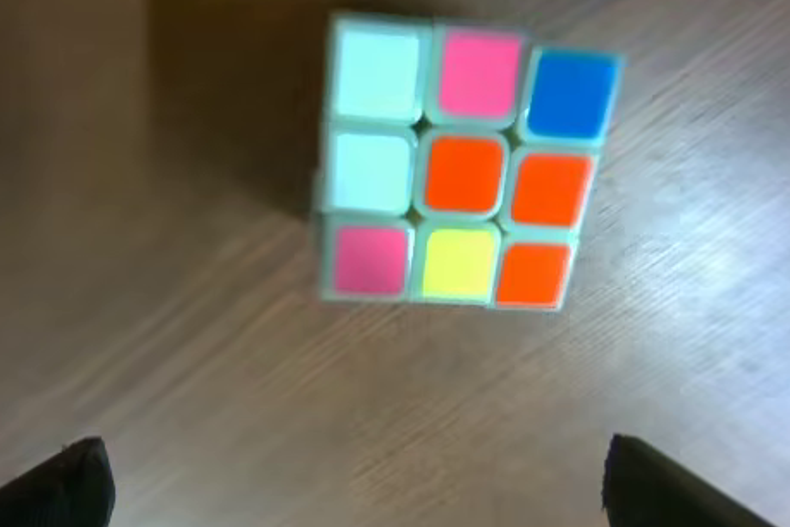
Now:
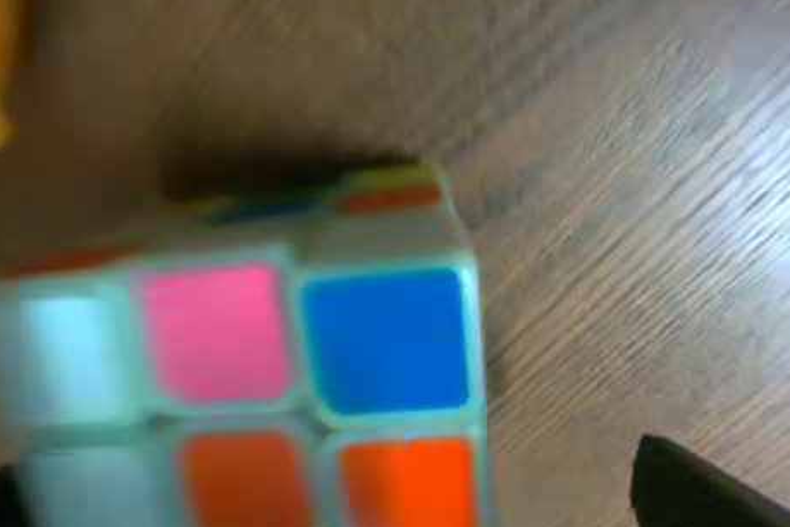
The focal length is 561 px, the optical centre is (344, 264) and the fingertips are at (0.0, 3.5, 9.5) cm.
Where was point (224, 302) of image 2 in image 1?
[490, 57]
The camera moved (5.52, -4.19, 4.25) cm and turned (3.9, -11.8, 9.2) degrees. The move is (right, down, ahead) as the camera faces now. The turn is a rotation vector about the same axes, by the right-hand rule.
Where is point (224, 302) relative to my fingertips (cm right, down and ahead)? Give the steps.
In image 1: (490, 57)
Lens distortion: small
Corrected for the turn = (490, 57) rotated by (-3.9, 11.8, -9.2) degrees = (581, 55)
Parallax in x = 581 - 224 = 357 px
Pixels from centre = 581 - 344 = 237 px
Depth = (focal length * move right - pixels from centre * move ahead) / parallax = (561 * 5.52 - 237 * 4.25) / 357 = (3096.72 - 1007.25) / 357 = 2089.47 / 357 = 5.9 cm
Right of the camera = (x - centre x) * depth / focal length = (224 - 344) * 5.9 / 561 = -1.3 cm
Down from the camera = (y - centre y) * depth / focal length = (302 - 264) * 5.9 / 561 = 0.4 cm
From the fingertips = (right, down, depth) - fingertips = (-1.3, 0.4, 5.9) - (0.0, 3.5, 9.5) = (-1.3, -3.1, -3.6) cm
Between the fingers? no
